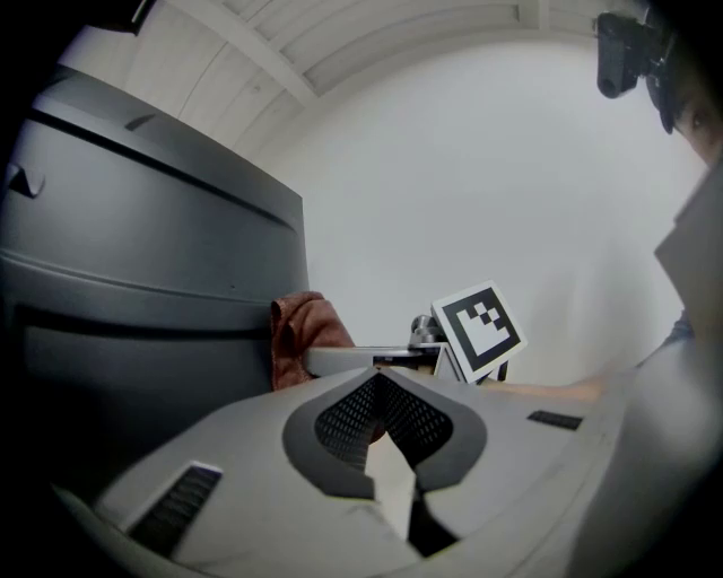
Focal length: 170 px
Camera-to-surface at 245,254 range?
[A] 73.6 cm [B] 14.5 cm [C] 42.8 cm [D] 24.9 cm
B
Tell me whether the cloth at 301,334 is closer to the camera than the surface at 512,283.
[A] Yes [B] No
A
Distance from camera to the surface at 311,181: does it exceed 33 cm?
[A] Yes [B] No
A
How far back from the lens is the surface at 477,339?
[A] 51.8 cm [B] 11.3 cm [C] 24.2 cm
B
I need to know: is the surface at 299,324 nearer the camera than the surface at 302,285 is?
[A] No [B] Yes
B
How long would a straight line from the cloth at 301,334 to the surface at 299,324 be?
1.0 cm
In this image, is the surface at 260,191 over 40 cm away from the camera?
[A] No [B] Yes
A
